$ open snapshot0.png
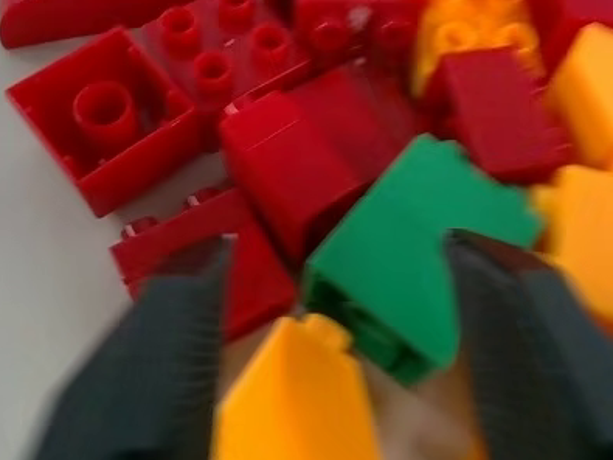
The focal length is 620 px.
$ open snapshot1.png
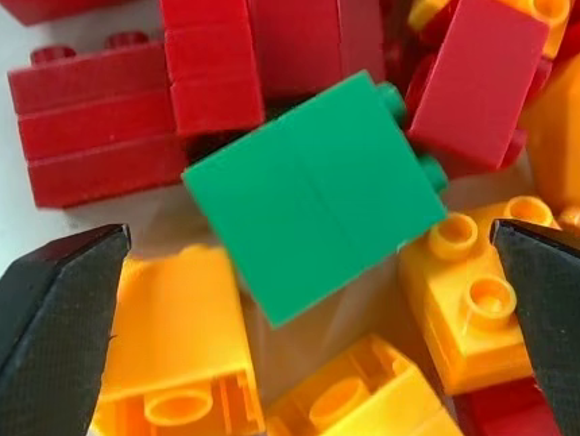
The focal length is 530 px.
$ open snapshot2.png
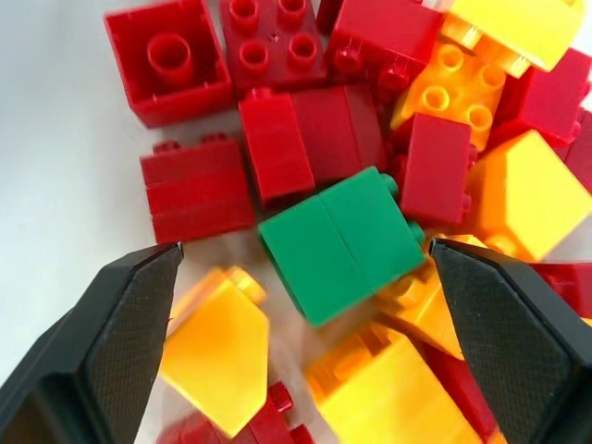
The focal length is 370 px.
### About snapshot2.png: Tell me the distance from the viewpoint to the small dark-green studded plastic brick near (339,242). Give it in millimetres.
102 mm.

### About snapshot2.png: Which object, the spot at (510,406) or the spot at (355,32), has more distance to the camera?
The spot at (355,32).

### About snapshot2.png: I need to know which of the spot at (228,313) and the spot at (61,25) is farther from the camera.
The spot at (61,25).

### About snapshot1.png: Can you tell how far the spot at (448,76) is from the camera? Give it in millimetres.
98 mm.

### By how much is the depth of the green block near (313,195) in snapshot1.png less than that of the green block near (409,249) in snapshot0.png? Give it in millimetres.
24 mm.

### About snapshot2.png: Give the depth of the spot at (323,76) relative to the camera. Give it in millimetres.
117 mm.

